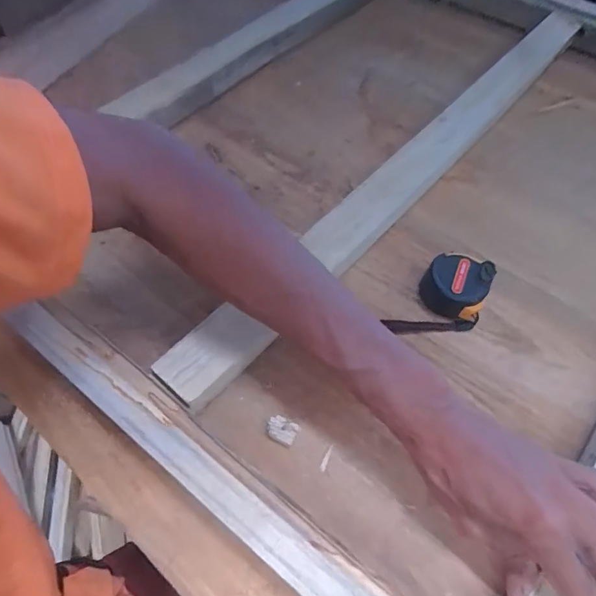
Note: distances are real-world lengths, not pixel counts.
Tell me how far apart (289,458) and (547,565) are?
0.606 feet

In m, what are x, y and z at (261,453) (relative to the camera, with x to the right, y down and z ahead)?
(-0.030, 0.127, 0.350)

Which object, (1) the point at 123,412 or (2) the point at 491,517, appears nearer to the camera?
(2) the point at 491,517

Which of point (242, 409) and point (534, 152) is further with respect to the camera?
point (534, 152)

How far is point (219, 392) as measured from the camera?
36.3cm

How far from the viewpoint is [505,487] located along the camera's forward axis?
255mm

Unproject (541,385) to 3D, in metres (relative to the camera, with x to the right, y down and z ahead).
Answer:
(0.212, 0.077, 0.373)

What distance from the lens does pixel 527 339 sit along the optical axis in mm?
401

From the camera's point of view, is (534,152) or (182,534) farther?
(534,152)

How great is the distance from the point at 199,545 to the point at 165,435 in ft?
0.288

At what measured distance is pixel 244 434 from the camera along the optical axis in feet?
1.174

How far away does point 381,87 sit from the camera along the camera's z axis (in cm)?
60.4

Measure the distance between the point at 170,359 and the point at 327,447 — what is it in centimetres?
14.5

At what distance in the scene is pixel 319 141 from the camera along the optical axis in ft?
1.769

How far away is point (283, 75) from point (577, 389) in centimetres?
52.6

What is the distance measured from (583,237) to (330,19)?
472 mm

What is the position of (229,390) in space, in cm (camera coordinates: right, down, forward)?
(-5.9, 8.0, 37.2)

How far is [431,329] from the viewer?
40.3 centimetres

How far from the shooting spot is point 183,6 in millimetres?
762

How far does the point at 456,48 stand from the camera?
637 millimetres

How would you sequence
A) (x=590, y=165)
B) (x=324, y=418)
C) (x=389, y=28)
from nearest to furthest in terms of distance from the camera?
(x=324, y=418) < (x=590, y=165) < (x=389, y=28)

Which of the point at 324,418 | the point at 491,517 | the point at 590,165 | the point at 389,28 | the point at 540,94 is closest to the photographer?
the point at 491,517

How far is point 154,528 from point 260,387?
132 mm
